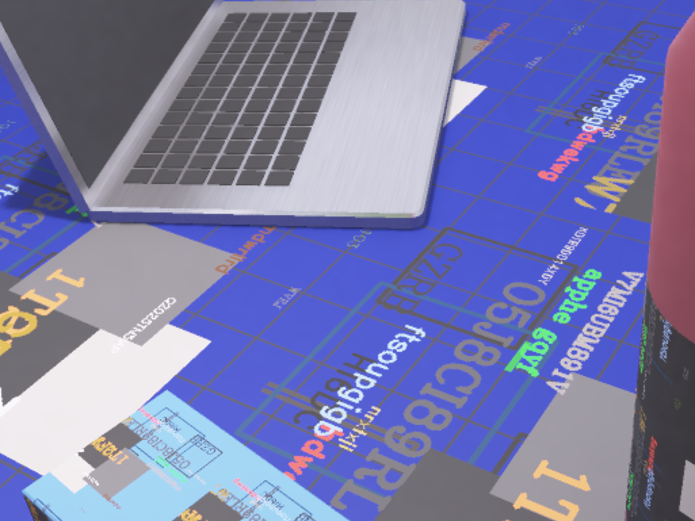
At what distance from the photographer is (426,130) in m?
0.712

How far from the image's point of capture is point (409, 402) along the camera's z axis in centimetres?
52.5

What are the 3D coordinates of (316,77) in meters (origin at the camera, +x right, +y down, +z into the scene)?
(-0.023, -0.137, 0.787)

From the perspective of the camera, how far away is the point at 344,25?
2.814ft

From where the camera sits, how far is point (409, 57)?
80.2cm

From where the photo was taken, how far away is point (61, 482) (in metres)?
0.408

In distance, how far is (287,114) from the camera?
746 millimetres

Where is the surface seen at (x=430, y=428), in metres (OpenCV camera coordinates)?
(0.040, 0.081, 0.510)

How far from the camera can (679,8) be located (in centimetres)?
85.6

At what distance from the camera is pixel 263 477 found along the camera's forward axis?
40.0 centimetres

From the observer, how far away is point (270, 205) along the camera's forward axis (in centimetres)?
65.7
